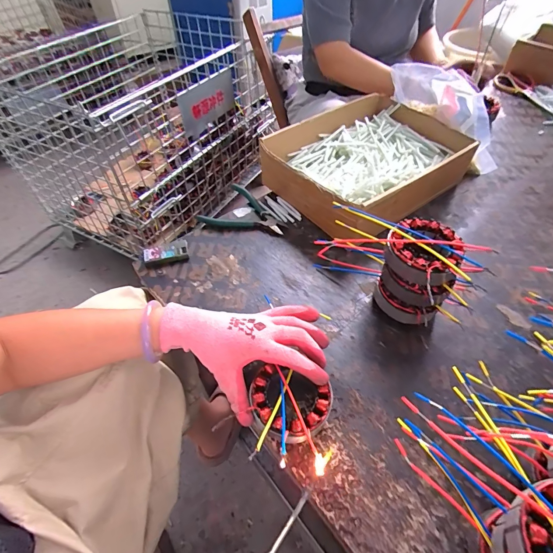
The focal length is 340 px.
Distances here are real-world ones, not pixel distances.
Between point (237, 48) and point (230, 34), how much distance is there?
0.18 m

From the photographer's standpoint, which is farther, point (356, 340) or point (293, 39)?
point (293, 39)

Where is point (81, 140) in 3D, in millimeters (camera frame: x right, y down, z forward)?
(-642, -446, 1114)

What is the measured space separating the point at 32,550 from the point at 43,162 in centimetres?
117.9

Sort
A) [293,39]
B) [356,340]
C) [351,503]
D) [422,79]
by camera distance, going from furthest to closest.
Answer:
[293,39] → [422,79] → [356,340] → [351,503]

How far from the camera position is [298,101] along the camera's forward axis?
3.323ft

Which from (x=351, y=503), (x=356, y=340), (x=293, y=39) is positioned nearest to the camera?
(x=351, y=503)

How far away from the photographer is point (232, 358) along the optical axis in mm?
361

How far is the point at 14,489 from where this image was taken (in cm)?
34.4

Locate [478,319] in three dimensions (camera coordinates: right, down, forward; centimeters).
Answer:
(27.6, 5.8, 46.3)

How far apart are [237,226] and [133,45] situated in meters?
1.43

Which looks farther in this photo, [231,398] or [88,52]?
[88,52]

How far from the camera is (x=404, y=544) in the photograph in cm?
30.7

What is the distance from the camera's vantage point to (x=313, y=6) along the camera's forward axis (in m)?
0.79

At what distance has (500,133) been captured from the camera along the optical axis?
2.505 feet

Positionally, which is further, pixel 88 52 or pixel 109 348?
pixel 88 52

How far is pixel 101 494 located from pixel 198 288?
0.27m

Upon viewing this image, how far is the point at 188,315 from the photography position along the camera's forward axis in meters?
0.37

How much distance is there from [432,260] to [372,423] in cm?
19.3

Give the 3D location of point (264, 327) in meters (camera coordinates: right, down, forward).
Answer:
(-0.013, 0.056, 0.371)

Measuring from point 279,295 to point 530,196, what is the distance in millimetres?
522

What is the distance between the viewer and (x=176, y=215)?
114.0 centimetres

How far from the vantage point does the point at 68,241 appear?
1392 millimetres
